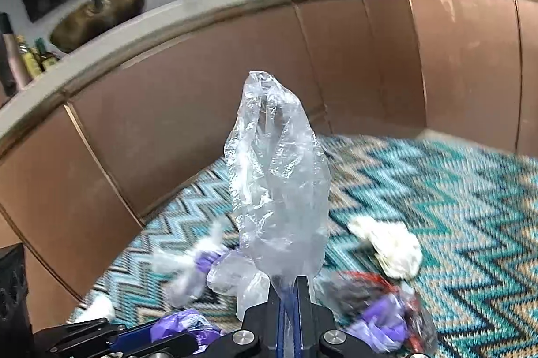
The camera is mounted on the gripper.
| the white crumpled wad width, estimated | 38 millimeters |
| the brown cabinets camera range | 553 millimeters |
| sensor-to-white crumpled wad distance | 226 millimeters |
